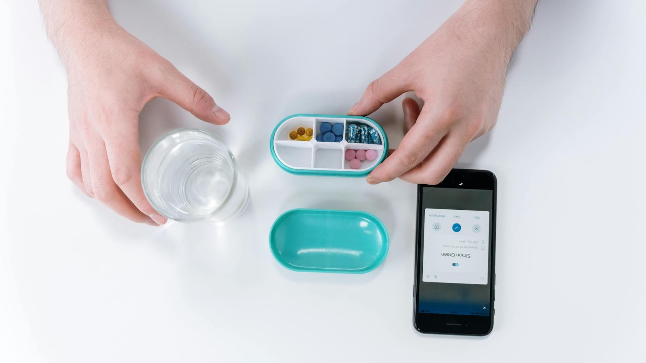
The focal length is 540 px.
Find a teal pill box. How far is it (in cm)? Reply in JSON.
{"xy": [322, 150], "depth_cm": 45.4}
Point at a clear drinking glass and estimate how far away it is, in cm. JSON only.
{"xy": [193, 178], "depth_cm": 46.1}
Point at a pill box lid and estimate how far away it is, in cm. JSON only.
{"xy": [329, 241], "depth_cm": 46.3}
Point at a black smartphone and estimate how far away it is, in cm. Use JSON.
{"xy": [455, 254], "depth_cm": 45.9}
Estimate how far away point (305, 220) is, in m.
0.462
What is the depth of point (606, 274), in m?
0.460
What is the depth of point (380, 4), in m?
0.459
